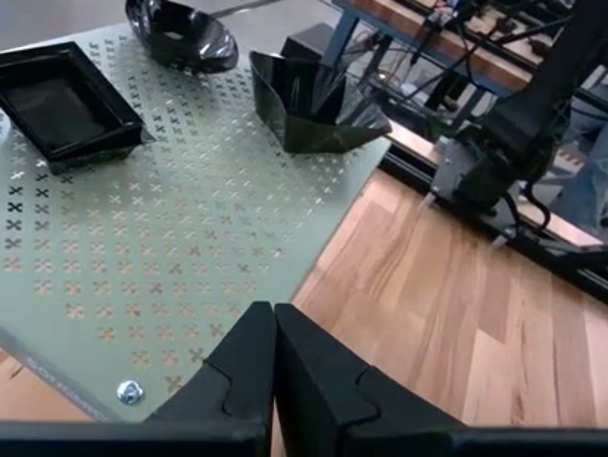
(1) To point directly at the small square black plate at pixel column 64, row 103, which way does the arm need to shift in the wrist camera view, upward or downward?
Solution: Up.
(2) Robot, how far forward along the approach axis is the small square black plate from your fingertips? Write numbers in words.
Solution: Sixteen centimetres.
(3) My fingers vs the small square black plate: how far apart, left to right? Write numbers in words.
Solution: Ten centimetres to the left.
